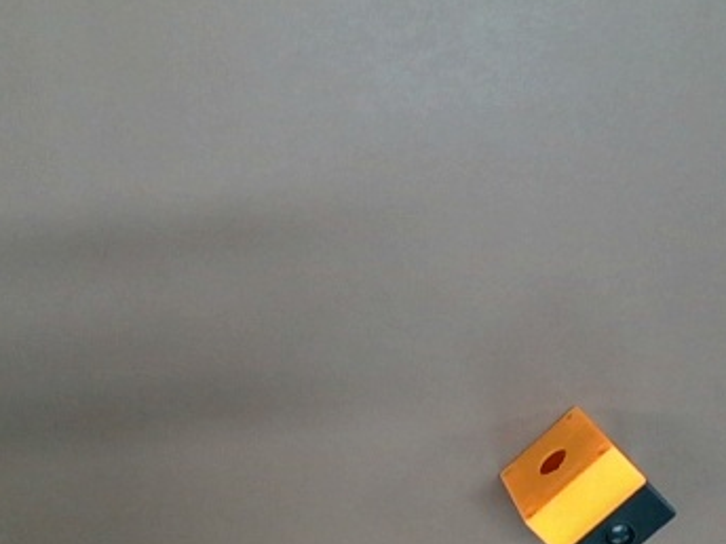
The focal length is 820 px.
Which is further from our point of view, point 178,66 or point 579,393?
point 579,393

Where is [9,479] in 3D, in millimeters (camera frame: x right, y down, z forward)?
(-238, 139, 532)

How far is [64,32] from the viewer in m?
0.49

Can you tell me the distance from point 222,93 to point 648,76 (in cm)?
25.6

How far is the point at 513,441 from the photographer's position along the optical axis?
1.794 ft

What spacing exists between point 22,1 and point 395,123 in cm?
22.5

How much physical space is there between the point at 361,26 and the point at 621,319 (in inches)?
9.68

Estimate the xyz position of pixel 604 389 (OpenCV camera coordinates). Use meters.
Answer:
(0.162, 0.079, 0.544)

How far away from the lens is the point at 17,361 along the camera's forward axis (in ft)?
1.70

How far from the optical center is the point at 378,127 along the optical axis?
19.89 inches

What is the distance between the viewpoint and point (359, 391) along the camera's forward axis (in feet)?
1.75

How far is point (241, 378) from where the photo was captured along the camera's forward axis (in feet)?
1.74

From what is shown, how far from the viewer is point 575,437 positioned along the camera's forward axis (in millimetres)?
514

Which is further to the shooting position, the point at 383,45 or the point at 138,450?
the point at 138,450

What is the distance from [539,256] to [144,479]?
300mm

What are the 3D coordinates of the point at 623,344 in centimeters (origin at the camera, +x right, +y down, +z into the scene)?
(17.2, 4.9, 53.9)

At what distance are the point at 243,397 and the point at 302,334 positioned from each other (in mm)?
58

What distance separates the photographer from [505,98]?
0.51m

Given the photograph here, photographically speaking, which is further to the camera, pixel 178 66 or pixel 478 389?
pixel 478 389

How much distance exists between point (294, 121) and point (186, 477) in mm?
244

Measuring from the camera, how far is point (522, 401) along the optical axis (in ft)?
1.78
